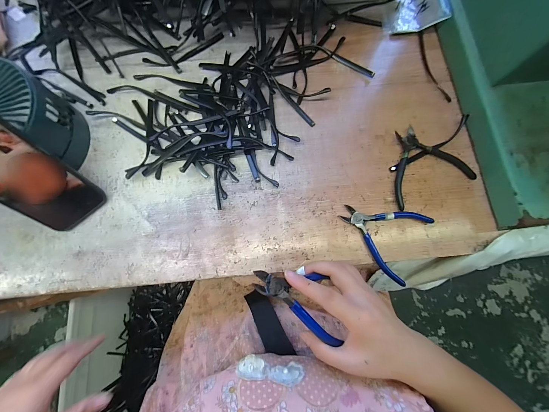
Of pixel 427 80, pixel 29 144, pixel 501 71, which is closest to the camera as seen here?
pixel 29 144

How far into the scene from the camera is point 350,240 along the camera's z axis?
0.338 meters

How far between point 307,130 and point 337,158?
2.50 inches

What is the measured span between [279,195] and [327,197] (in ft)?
0.227

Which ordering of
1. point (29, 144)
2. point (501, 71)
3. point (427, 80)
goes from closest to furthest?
point (29, 144)
point (501, 71)
point (427, 80)

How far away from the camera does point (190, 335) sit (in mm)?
391

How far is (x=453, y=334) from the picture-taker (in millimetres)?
995

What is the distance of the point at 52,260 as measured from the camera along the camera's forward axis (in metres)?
0.336

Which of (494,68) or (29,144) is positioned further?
(494,68)

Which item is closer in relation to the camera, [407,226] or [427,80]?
[407,226]

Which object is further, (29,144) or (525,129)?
(525,129)

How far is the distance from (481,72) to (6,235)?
0.720 metres

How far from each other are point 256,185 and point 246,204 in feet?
0.106

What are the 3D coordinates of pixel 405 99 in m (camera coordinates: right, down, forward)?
(0.207, -0.168, 0.376)

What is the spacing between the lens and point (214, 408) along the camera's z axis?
21.0 centimetres

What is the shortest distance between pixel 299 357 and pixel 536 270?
1395 mm

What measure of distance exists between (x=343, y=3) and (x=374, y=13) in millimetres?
58

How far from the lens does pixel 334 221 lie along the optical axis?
341 millimetres

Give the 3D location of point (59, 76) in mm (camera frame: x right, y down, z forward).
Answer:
(-362, -217, 402)

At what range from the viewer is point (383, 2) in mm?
417

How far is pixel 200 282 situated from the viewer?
0.526m

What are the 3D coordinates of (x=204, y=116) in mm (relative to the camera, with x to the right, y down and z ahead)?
(-108, -139, 368)

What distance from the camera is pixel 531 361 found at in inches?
38.53
